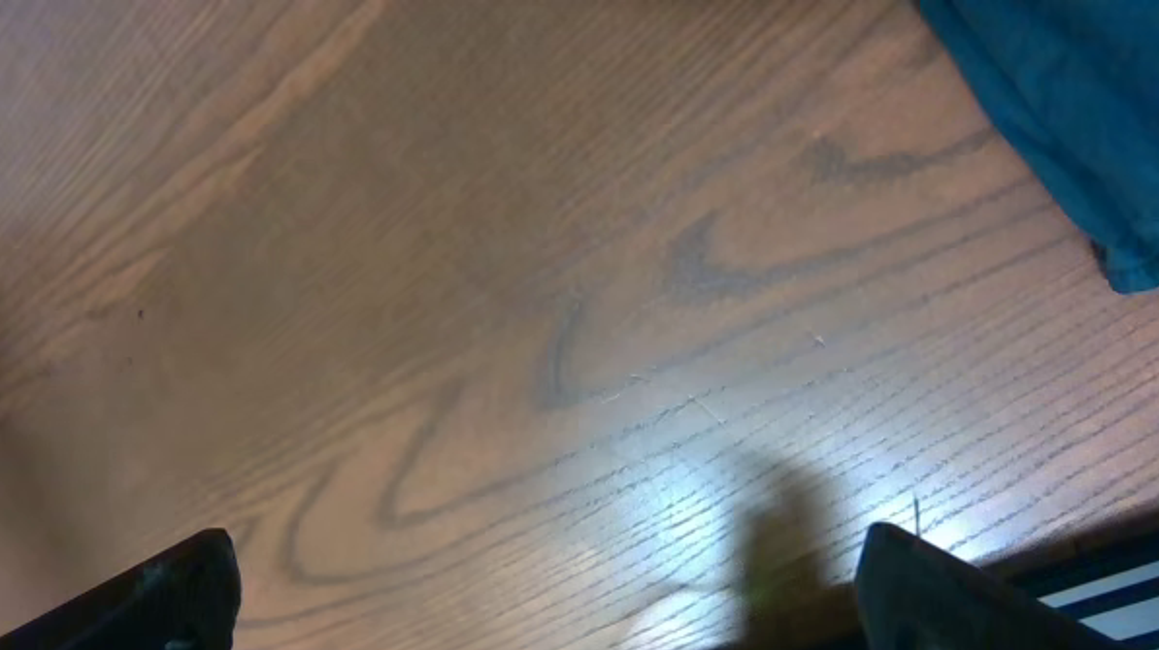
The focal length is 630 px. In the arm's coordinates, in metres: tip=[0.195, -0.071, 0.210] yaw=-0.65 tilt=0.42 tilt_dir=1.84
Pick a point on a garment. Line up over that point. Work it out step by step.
Garment: at (1062, 59)
Spot straight below the gripper: (701, 341)
Offset right in the image ≈ 0.125 m
Offset up in the image ≈ 0.114 m
Image right, in the arm's axes = (cos(yaw), sin(yaw)) = (cos(-0.65), sin(-0.65)) = (0.796, -0.605)
Image up, in the arm's axes = (-sin(yaw), cos(yaw)) = (0.605, 0.796)
Move = offset right × image right + offset up × image up = 0.125 × (0.796, -0.605) + 0.114 × (0.605, 0.796) = (0.168, 0.015) m
Goal = tip + move = (0.195, -0.071) + (0.168, 0.015) = (0.363, -0.056) m
Distance to move = √(0.168² + 0.015²) = 0.169 m
Lined up before the move (within 0.02 m)? 0.169 ≥ 0.02, so no
